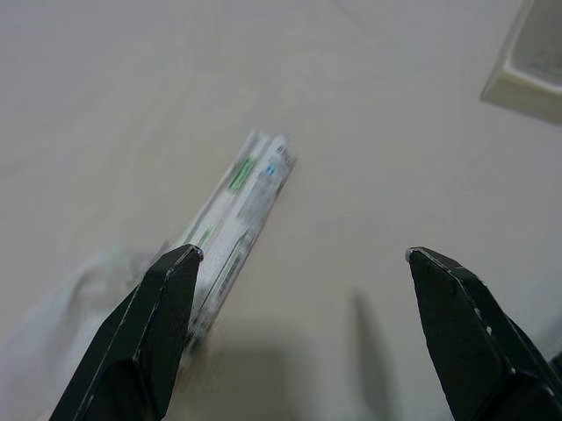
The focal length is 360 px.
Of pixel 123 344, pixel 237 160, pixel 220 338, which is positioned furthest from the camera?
pixel 237 160

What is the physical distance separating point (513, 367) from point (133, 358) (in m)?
0.068

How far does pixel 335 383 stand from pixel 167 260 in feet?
0.386

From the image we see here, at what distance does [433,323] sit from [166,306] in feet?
0.216

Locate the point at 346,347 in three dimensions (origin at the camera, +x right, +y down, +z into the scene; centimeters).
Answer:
(3.1, 6.9, 17.9)

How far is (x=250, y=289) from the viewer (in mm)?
196

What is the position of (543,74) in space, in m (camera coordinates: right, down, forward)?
(0.180, -0.094, 0.248)

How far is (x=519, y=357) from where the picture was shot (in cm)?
6.5

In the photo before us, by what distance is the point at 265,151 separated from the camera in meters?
0.253

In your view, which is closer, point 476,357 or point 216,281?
point 476,357

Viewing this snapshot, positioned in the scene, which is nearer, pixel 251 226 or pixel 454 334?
pixel 454 334

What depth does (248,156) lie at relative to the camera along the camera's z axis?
9.96 inches

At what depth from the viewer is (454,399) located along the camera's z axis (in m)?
0.079

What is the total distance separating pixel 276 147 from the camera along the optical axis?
253 mm

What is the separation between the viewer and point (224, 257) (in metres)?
0.205

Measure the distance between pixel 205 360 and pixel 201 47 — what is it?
270 mm

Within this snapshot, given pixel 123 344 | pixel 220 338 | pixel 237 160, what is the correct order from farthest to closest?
pixel 237 160, pixel 220 338, pixel 123 344

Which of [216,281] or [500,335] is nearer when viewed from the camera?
[500,335]

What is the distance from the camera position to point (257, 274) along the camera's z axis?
0.201 metres

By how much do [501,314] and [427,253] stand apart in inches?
1.12

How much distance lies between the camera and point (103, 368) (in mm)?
62

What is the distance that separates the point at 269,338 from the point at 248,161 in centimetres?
12.1

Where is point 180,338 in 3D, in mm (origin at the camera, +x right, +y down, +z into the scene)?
(-25, 31, 87)
